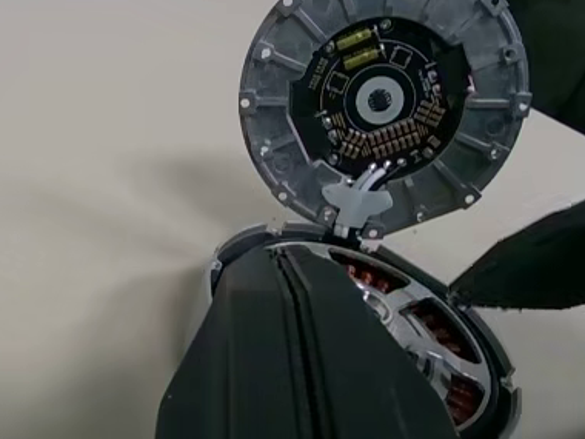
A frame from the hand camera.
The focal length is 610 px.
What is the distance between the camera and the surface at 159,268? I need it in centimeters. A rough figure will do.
19 centimeters
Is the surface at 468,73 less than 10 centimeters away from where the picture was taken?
no
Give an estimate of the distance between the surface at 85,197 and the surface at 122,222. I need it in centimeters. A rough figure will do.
2 centimeters
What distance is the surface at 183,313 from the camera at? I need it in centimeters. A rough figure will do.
18 centimeters
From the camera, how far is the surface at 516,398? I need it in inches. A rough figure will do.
7 inches
